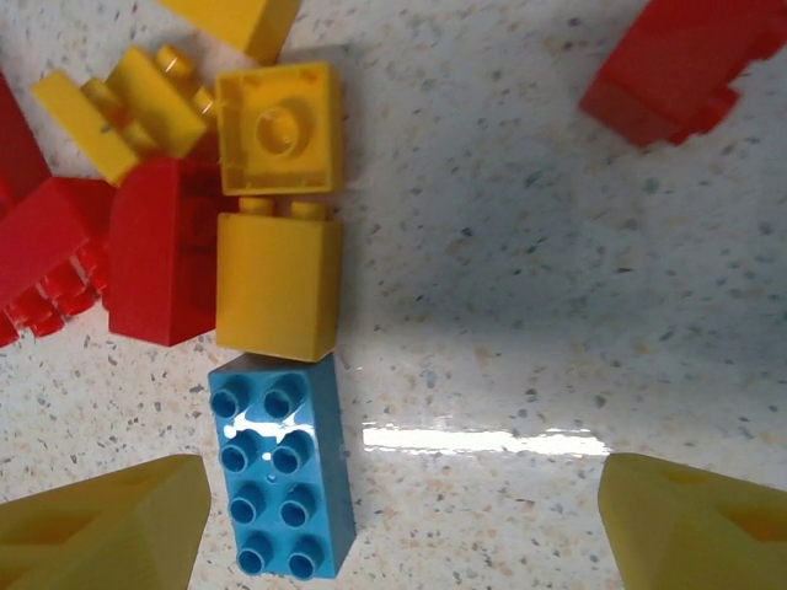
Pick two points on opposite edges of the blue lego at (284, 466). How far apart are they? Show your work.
Real size ≈ 3.5 cm
Edges: (225, 474), (345, 459)
Size in the image = sqrt((345 - 225)^2 + (474 - 459)^2) = 121 px
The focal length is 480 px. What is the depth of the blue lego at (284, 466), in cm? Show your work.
Depth = focal length * real size / size in the image = 480 * 3.5 / 121 = 13.9 cm
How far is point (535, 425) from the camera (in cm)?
13.6
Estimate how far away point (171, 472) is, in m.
0.081
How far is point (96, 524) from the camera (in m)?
0.065
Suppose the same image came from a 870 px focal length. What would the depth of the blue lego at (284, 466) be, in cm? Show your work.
Depth = focal length * real size / size in the image = 870 * 3.5 / 121 = 25.2 cm
